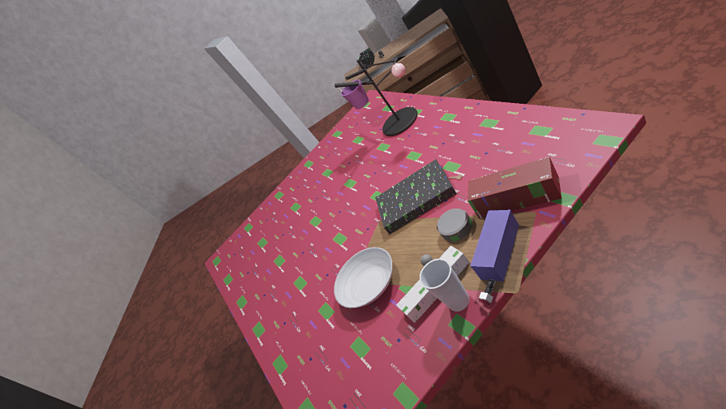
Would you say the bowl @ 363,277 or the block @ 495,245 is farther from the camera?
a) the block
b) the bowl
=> b
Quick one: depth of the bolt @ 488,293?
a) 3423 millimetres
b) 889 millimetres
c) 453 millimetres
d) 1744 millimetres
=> b
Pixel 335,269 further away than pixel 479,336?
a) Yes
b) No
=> a
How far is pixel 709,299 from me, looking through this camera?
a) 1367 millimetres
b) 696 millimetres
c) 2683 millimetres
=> a
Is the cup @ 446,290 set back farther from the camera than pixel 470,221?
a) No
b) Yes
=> a
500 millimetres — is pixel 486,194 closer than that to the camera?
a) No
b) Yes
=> a
